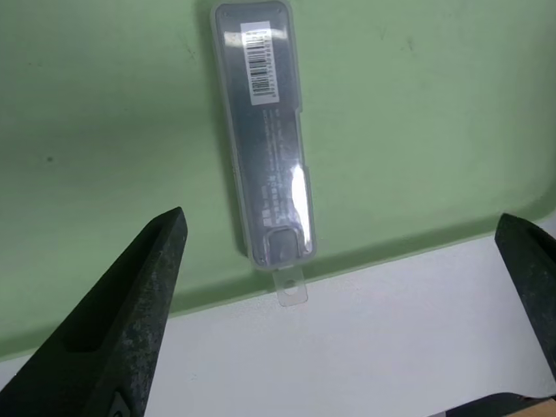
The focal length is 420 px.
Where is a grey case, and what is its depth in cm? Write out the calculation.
Position in the image: (266, 136)
Edge pixels: (229, 139), (300, 131)
Size in the image = √((300 − 229)² + (139 − 131)²) = 71 px
Physical size ≈ 3.3 cm
Distance from the camera = focal length × physical size ÷ size in the image = 420 × 3.3 ÷ 71 = 19.5 cm
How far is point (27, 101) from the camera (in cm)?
17.8
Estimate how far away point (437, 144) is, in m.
0.24
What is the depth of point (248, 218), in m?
0.21
